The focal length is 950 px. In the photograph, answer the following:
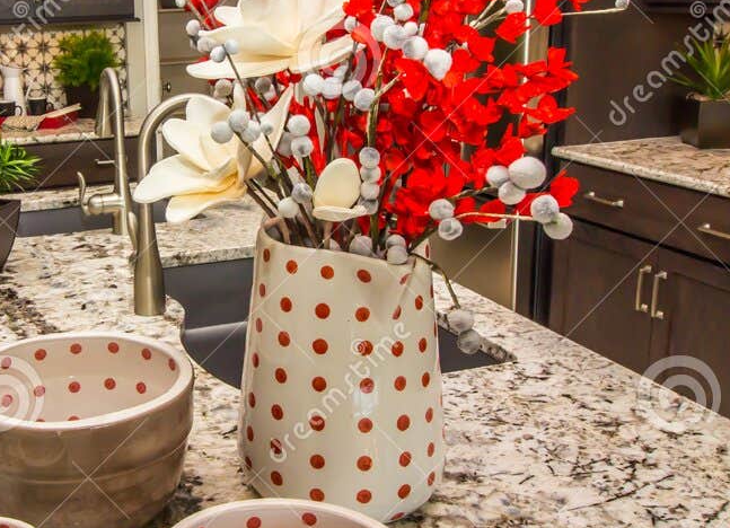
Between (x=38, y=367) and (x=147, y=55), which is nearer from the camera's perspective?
(x=38, y=367)

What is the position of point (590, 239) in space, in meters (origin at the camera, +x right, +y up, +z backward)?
(0.68, 0.08, -3.17)

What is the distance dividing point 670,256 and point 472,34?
2287mm

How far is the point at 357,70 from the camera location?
2.62 feet

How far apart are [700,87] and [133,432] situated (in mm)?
2883

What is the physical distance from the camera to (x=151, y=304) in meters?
1.50

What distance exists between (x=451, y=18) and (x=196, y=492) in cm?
54

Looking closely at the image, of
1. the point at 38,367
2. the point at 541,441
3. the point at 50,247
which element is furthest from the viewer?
the point at 50,247

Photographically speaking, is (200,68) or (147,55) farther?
(147,55)

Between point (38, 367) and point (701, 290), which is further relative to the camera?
point (701, 290)

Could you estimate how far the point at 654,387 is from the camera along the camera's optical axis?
1382 mm

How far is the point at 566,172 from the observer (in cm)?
321

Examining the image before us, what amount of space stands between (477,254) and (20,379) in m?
2.80

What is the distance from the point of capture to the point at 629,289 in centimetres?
307

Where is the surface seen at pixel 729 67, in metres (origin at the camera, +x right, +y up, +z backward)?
(1.07, 0.60, -3.18)

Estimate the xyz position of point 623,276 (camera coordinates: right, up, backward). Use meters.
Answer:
(0.75, -0.04, -3.09)

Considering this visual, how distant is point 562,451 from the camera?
1135 mm

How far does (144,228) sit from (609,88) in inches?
86.0

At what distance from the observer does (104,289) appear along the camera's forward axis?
165cm

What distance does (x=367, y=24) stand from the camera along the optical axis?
744 millimetres

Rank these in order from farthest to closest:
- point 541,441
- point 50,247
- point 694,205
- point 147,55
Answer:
point 147,55 > point 694,205 > point 50,247 > point 541,441

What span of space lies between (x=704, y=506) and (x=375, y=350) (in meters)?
0.39

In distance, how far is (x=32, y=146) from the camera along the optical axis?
3.54m
